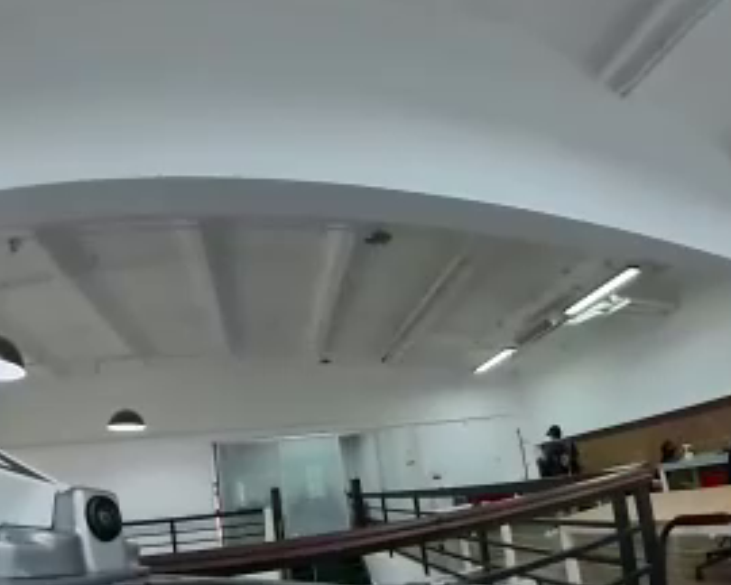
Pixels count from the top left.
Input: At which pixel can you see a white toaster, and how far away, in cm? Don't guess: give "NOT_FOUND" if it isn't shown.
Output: NOT_FOUND
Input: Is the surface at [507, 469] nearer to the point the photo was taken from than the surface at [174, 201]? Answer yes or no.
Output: no
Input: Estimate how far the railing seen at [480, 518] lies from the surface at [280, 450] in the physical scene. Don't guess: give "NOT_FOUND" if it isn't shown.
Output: 578 centimeters
